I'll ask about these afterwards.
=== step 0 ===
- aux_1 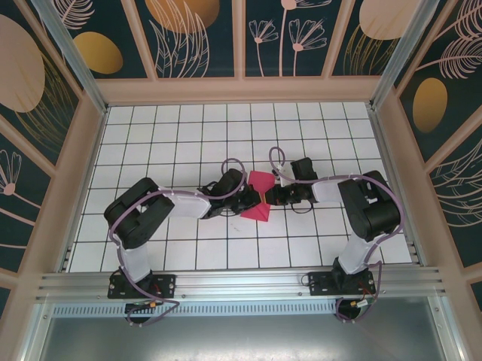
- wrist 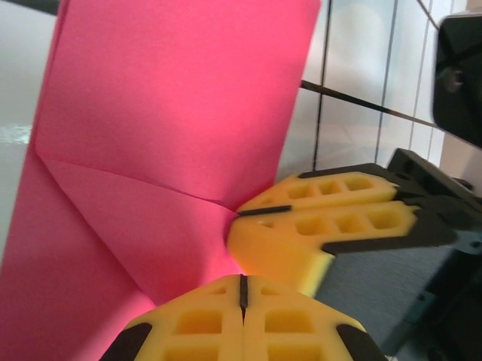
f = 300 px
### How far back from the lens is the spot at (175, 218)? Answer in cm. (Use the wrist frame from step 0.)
10.0cm

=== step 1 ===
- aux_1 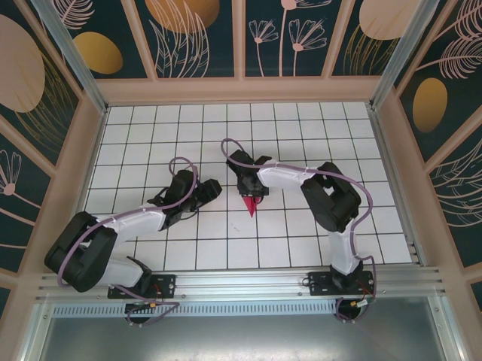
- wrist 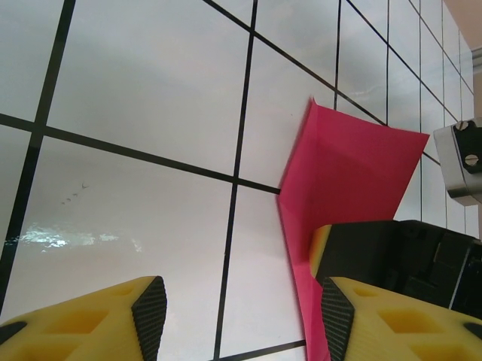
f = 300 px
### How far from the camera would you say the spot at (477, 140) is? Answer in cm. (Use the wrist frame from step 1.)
14.7cm

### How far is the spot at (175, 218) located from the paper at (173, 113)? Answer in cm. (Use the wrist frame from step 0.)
3.5cm

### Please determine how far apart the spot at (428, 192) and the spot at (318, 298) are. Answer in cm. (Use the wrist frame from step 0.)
6.9cm

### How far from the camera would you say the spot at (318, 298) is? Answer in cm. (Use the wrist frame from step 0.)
9.4cm

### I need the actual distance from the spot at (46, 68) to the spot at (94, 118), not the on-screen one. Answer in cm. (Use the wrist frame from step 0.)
1.5cm

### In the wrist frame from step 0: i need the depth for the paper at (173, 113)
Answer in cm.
9.5cm

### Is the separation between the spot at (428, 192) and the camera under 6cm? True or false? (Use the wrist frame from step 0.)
False

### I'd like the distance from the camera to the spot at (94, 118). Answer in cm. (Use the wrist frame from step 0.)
7.7cm

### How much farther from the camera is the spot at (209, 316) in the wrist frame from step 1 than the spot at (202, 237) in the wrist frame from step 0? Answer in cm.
4.8cm

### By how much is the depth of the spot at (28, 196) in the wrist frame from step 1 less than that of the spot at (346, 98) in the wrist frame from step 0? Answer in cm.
7.4cm

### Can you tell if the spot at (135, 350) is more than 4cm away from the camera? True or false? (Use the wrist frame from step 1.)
True

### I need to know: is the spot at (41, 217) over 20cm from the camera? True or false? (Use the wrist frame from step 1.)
False

